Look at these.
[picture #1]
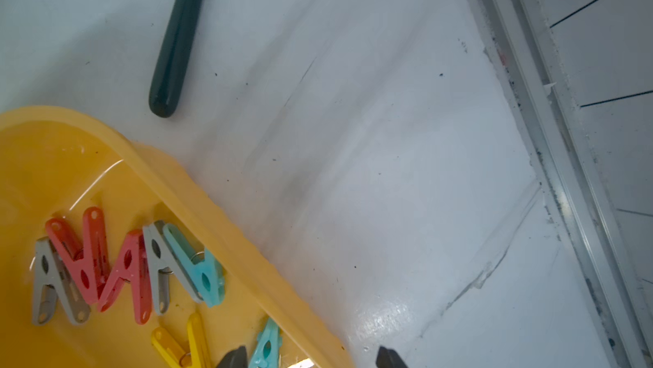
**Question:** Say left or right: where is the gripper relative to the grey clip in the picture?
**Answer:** right

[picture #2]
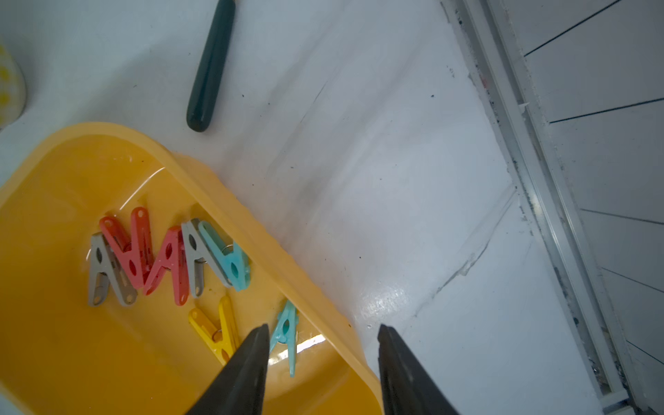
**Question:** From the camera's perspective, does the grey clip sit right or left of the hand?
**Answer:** left

